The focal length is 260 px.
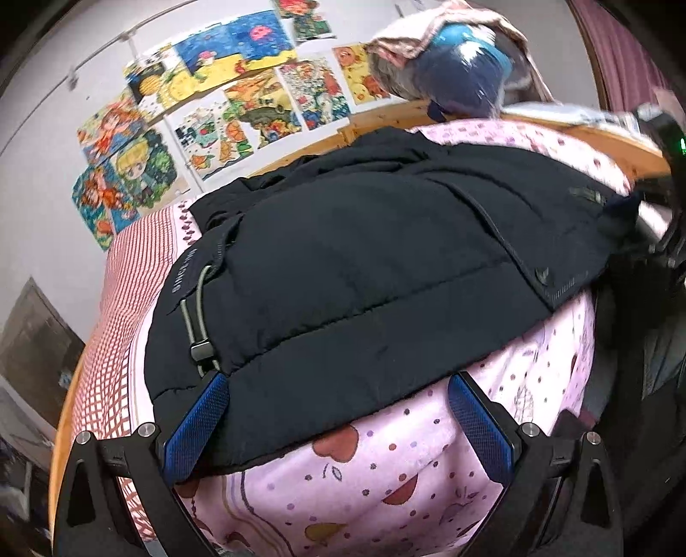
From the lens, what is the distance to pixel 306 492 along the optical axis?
0.306ft

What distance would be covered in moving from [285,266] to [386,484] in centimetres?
11.3

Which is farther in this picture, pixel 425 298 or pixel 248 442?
pixel 425 298

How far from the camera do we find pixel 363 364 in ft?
0.33

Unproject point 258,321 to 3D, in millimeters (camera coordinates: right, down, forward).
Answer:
(-36, 10, 113)

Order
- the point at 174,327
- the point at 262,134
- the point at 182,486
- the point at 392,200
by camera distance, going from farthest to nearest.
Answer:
the point at 262,134 → the point at 392,200 → the point at 174,327 → the point at 182,486

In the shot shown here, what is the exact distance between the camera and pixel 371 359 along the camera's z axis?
0.10 m

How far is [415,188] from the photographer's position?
0.532 ft

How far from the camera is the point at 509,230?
148 millimetres

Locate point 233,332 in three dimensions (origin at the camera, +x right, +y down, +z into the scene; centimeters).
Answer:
(-4.8, 1.5, 11.2)

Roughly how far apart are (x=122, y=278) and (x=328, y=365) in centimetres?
51.8

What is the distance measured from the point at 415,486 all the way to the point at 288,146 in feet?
4.14

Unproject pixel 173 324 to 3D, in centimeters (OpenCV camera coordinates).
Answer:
(-9.1, 1.4, 12.5)

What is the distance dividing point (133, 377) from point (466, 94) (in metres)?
0.80

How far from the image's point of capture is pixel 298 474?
0.10 m

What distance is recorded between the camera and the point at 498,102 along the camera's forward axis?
44.1cm

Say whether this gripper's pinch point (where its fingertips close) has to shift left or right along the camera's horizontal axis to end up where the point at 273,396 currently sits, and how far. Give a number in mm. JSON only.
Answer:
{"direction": "left", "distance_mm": 26}

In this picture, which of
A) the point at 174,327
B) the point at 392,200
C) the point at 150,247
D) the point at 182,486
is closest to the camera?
the point at 182,486

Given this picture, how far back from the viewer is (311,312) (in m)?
0.11

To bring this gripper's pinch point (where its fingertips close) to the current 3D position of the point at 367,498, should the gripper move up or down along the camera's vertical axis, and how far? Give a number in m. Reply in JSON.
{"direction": "down", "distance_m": 0.056}

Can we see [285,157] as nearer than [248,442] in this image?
No

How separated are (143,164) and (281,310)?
1166 mm

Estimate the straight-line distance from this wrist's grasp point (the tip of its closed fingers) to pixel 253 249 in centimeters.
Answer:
7.7

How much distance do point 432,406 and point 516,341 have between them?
0.07 metres

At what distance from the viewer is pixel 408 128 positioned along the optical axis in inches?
31.49

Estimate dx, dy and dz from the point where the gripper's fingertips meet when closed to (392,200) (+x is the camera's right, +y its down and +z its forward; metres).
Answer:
(0.033, -0.095, 0.024)

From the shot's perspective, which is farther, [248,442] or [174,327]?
[174,327]
